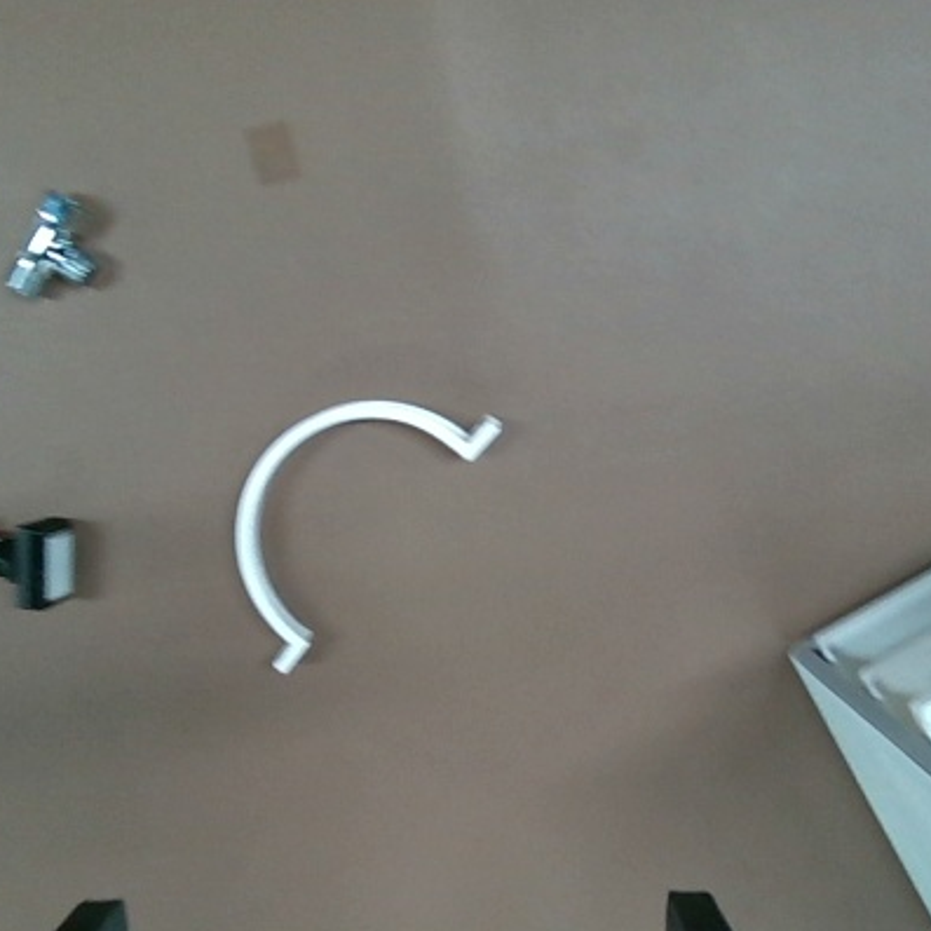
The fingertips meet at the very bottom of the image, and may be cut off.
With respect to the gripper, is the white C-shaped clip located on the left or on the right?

Right

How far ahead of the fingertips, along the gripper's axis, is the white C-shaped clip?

37.3 cm

